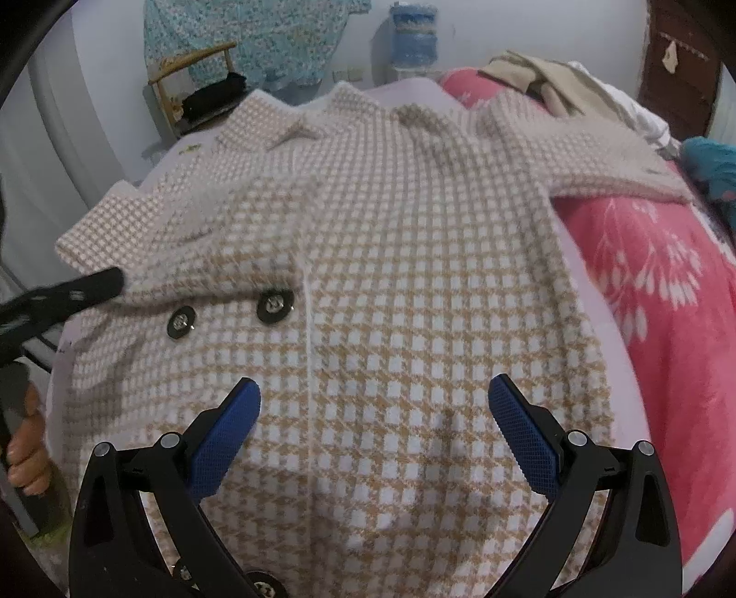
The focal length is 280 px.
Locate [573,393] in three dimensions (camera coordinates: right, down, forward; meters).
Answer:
(0.103, 0.048, 0.115)

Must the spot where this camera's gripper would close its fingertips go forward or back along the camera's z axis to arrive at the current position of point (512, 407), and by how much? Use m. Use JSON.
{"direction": "back", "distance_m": 0.044}

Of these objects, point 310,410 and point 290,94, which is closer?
point 310,410

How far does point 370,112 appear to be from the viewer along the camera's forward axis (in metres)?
0.308

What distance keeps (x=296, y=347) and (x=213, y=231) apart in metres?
0.120

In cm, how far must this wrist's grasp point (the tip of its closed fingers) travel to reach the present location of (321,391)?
3.3

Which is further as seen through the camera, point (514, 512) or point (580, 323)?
point (580, 323)

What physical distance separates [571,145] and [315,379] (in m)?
0.313

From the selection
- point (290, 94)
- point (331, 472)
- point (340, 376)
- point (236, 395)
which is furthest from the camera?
point (290, 94)

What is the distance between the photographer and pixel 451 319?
16.0cm

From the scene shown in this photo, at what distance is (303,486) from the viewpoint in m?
0.112

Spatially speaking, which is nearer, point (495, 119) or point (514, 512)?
point (514, 512)

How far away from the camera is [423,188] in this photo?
228mm

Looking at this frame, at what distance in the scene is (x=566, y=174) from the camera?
187mm

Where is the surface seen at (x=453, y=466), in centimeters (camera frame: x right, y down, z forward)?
(3.8, 8.1, 11.8)

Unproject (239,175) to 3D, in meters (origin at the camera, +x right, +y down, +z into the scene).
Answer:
(-0.156, -0.144, 0.273)

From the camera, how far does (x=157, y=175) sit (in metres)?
0.349

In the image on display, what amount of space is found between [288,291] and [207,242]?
78 millimetres

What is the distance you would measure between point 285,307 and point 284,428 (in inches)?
2.78

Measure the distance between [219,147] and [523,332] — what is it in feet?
1.367

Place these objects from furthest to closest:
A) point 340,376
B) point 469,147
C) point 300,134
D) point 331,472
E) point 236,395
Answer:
1. point 300,134
2. point 469,147
3. point 340,376
4. point 331,472
5. point 236,395

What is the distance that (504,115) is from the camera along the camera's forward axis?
0.736ft

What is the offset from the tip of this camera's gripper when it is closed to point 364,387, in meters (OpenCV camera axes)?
(-0.007, 0.007, 0.010)

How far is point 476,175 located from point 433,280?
0.379 ft

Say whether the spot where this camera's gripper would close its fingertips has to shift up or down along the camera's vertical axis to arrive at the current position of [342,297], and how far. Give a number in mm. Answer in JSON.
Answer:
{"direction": "up", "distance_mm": 39}

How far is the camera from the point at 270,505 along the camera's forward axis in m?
0.104

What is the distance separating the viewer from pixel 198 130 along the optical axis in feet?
2.445
